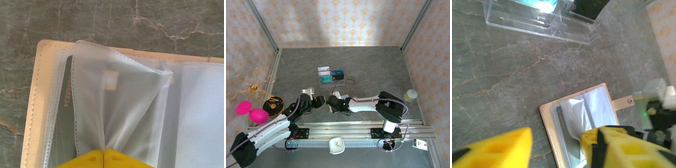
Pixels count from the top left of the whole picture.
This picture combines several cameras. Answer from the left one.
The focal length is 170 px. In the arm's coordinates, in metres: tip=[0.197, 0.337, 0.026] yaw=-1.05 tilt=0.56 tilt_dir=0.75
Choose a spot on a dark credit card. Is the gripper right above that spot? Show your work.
Dark credit card: at (64, 121)
Going straight down, the gripper lands at: (107, 153)
Offset right in the picture ≈ -0.026 m
Offset up in the picture ≈ 0.019 m
Picture right, in the arm's axes = (cos(yaw), sin(yaw)) = (cos(-1.05), sin(-1.05)) = (0.498, -0.867)
Picture up, in the arm's axes = (-sin(yaw), cos(yaw)) = (0.867, 0.498)
Move = offset right × picture right + offset up × picture up = -0.026 × (0.498, -0.867) + 0.019 × (0.867, 0.498) = (0.004, 0.032) m
Target = tip + move = (0.197, 0.337) + (0.004, 0.032) = (0.201, 0.369) m
Length of the move = √(0.004² + 0.032²) = 0.032 m
Lined up (within 0.02 m)? 0.032 ≥ 0.02, so no
